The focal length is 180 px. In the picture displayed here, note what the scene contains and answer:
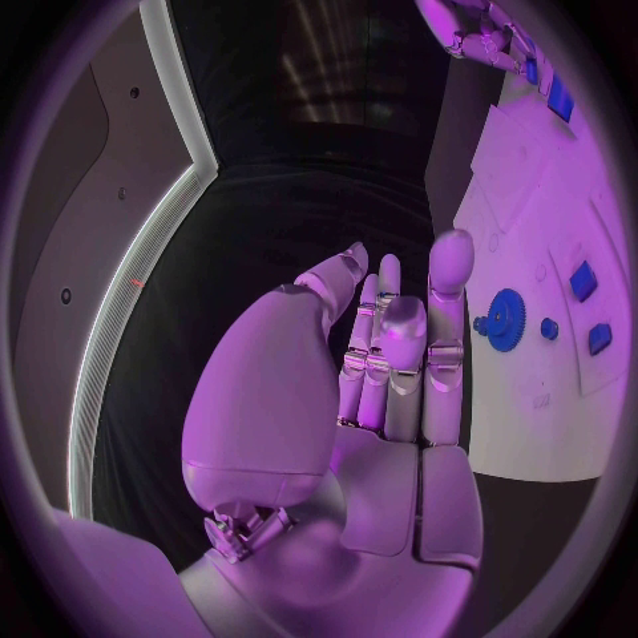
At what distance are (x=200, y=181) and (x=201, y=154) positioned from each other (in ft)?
0.691

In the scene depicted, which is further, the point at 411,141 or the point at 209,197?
the point at 209,197

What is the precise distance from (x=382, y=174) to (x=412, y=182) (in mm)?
211

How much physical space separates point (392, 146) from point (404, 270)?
28.25 inches

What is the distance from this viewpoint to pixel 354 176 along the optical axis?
1037 mm

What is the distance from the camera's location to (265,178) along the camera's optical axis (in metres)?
1.123

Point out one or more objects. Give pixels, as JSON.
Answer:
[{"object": "gear", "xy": [507, 318]}]

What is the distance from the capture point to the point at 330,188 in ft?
3.302

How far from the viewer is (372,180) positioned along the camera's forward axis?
101.3cm

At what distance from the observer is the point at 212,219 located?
3.396ft

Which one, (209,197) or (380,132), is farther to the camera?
(209,197)

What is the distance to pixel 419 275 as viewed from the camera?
29.67 inches

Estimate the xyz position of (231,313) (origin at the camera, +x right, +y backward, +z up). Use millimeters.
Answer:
(-409, -766, 26)

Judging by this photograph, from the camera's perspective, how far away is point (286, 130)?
1013 mm

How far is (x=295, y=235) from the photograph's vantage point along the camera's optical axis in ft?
2.899

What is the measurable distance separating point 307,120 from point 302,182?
0.364m

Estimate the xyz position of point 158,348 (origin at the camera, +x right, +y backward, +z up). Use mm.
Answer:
(-870, -733, -123)
